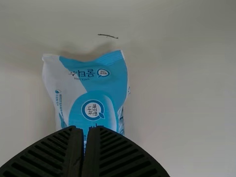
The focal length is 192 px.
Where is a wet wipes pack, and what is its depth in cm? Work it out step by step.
Position in the image: (89, 93)
Opposite edges: (53, 102), (125, 98)
Size in pixels = √((125 - 53)² + (102 - 98)²) = 72 px
Physical size ≈ 6.6 cm
Depth = focal length · physical size / size in pixels = 192 · 6.6 / 72 = 17.6 cm
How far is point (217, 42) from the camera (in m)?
0.22
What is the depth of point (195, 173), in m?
0.25
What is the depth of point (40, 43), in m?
0.21
